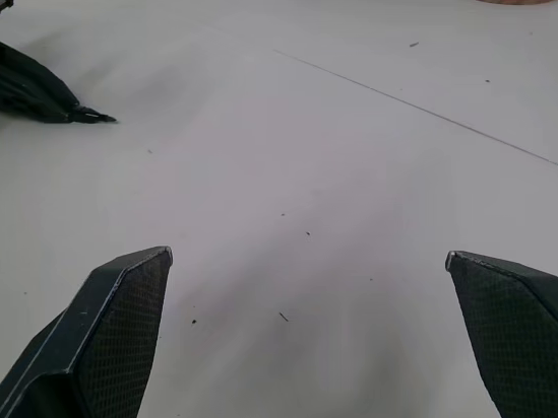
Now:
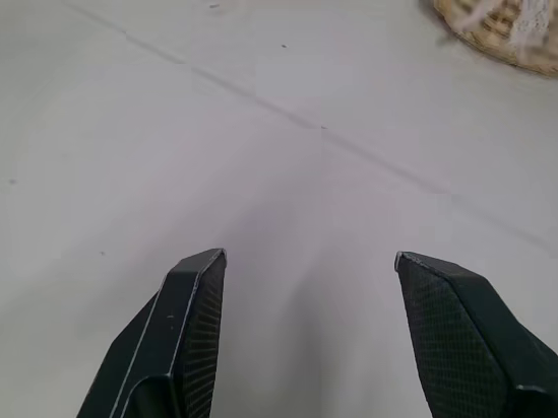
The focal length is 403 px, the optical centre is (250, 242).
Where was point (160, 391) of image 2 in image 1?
on the gripper
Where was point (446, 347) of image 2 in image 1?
on the gripper
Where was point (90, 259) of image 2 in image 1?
[355, 269]
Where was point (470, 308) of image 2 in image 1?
on the gripper
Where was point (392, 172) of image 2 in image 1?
out of view
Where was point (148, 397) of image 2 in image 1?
on the gripper
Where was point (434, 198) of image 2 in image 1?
out of view
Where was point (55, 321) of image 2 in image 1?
[337, 321]
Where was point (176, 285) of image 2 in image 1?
on the gripper
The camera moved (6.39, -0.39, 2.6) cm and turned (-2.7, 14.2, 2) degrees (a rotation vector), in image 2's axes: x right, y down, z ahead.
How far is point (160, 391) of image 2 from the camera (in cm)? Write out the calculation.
Match in image 1: it moves with the camera, so can't triangulate
Depth ≈ 5.9 cm
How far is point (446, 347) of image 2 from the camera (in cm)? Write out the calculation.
Match in image 1: it moves with the camera, so can't triangulate
Depth ≈ 7.4 cm
